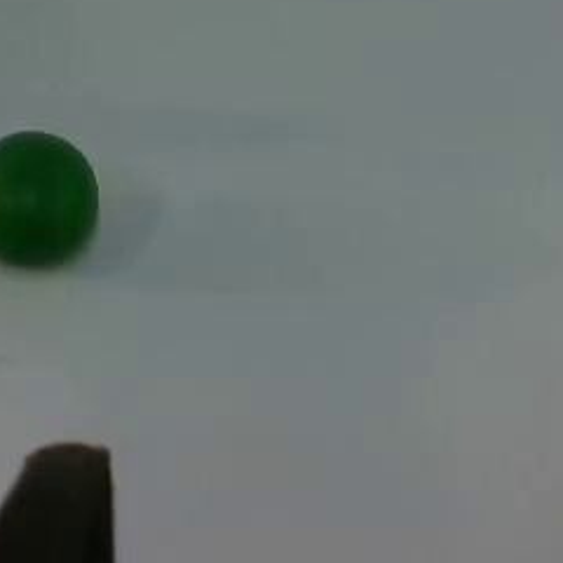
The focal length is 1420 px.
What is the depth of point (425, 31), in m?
0.535
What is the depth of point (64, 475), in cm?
10.9
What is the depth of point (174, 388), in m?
0.437
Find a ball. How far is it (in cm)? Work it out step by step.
Position in the image: (34, 198)
Edge pixels: (31, 132), (31, 268)
Span in pixels = 268 - 132 = 136 px
Physical span ≈ 4.3 cm
Distance = focal length × physical span / span in pixels = 1420 × 4.3 / 136 = 44.9 cm
